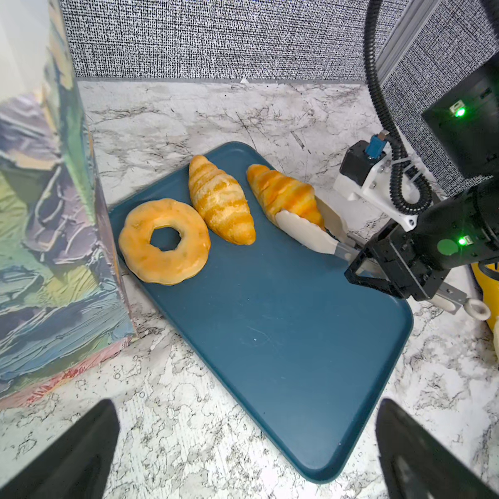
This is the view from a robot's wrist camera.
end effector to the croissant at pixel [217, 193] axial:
28.6 centimeters
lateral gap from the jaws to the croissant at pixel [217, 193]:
3.0 centimeters to the left
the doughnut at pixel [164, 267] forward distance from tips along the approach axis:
21.2 centimeters
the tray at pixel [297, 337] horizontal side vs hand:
right
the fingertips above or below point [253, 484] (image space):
above
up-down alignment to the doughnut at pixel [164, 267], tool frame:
6.3 centimeters down
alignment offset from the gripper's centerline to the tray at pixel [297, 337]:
6.9 centimeters to the right, 15.1 centimeters down
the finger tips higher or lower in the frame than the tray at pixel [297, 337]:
lower
